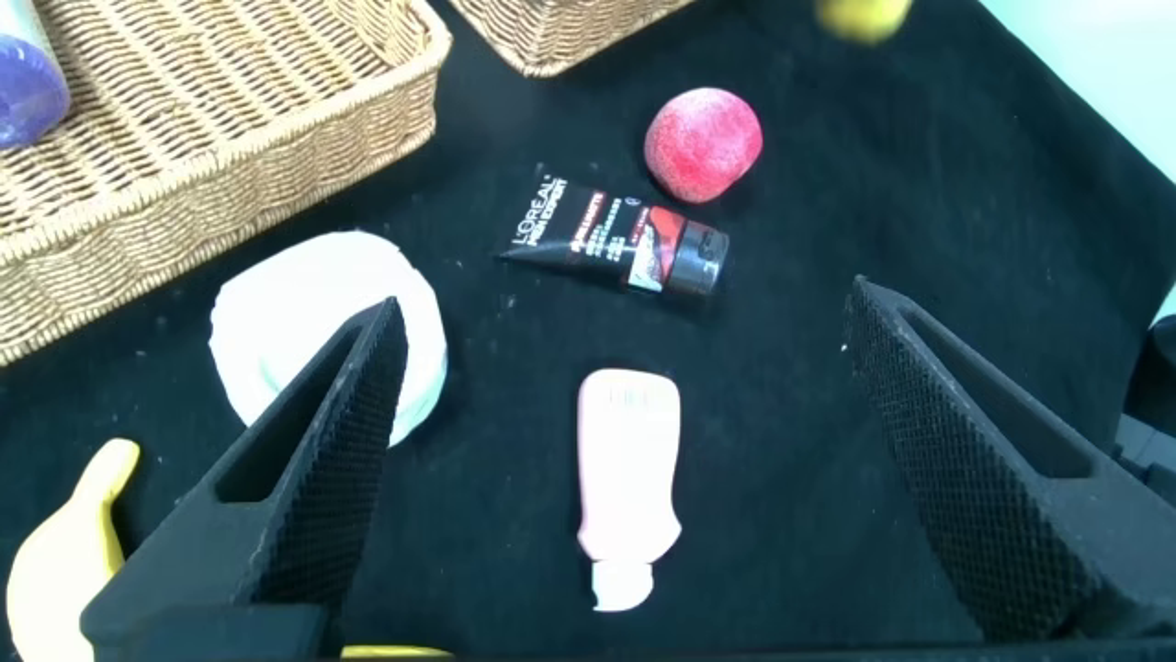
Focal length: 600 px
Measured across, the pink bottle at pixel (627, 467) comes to 46 mm.
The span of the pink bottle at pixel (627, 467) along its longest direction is 114 mm.
